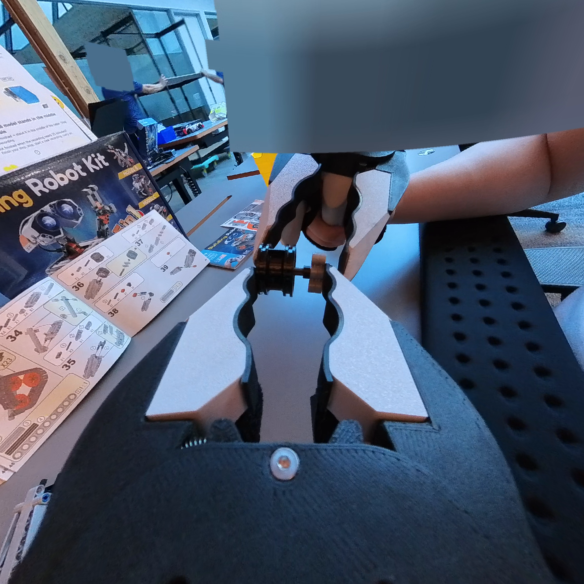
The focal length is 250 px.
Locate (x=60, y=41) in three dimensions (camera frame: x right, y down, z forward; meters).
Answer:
(-2.036, -2.196, 2.166)

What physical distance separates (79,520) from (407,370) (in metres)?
0.08

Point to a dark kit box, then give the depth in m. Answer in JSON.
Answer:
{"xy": [62, 202], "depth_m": 0.315}

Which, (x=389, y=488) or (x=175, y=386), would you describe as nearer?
(x=389, y=488)

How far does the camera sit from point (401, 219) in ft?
1.01

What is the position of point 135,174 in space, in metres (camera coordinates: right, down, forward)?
(-0.248, -0.187, 0.392)

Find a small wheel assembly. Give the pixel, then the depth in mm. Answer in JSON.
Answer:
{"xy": [284, 272], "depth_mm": 134}

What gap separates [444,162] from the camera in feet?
0.94

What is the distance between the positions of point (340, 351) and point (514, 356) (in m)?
0.19

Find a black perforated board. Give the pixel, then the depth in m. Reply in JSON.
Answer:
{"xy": [494, 332], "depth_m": 0.204}

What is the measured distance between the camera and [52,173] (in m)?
0.30

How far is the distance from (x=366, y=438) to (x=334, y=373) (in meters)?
0.02

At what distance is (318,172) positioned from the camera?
0.596 feet

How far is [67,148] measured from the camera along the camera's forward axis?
16.56 inches

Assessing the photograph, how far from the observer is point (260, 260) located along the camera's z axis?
0.437 feet

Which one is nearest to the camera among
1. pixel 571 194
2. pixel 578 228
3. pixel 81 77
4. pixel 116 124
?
pixel 571 194

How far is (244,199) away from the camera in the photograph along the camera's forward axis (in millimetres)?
685

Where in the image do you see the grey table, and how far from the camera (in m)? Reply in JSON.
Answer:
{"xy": [284, 348], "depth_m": 0.276}

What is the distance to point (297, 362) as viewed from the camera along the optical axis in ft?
0.85

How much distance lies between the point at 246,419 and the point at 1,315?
11.44 inches

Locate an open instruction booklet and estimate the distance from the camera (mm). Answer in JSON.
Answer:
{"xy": [94, 316], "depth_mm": 326}

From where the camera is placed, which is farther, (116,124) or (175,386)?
(116,124)
